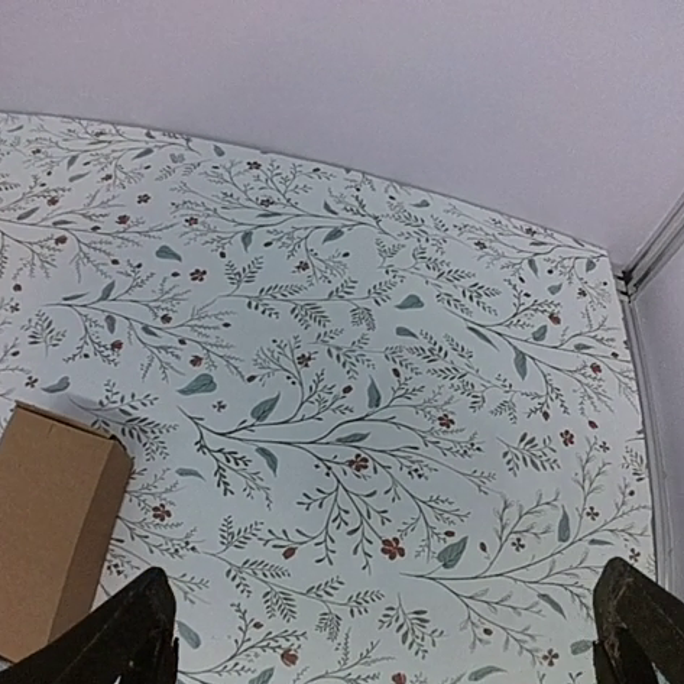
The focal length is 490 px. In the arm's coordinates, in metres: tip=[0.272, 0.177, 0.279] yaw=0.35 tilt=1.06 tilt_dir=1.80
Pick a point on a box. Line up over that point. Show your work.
Box: pixel (31, 556)
Where the gripper would land: (306, 633)
Error right in the picture ≈ -0.189 m
Error up in the picture ≈ 0.023 m
Picture right, in the arm's axes = (cos(yaw), sin(yaw)) = (cos(0.35), sin(0.35)) = (0.939, 0.343)
Picture up, in the arm's axes = (-sin(yaw), cos(yaw)) = (-0.343, 0.939)
Move = error right · picture right + error up · picture up = -0.189 · (0.939, 0.343) + 0.023 · (-0.343, 0.939) = (-0.185, -0.043) m
New position = tip + move = (0.272, 0.177) + (-0.185, -0.043) = (0.087, 0.134) m
Length of the move = √((-0.185)² + (-0.043)²) = 0.190 m
Lined up already (within 0.02 m)? 0.190 ≥ 0.02, so no
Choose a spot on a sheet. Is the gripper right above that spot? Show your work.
Sheet: pixel (365, 382)
Where the gripper would land: (306, 633)
Error right in the picture ≈ 0.045 m
Error up in the picture ≈ 0.216 m
Picture right, in the arm's axes = (cos(yaw), sin(yaw)) = (cos(0.35), sin(0.35)) = (0.939, 0.343)
Picture up, in the arm's axes = (-sin(yaw), cos(yaw)) = (-0.343, 0.939)
Move = error right · picture right + error up · picture up = 0.045 · (0.939, 0.343) + 0.216 · (-0.343, 0.939) = (-0.032, 0.218) m
New position = tip + move = (0.272, 0.177) + (-0.032, 0.218) = (0.240, 0.395) m
Length of the move = √((-0.032)² + 0.218²) = 0.220 m
Lined up (within 0.02 m)? 0.220 ≥ 0.02, so no
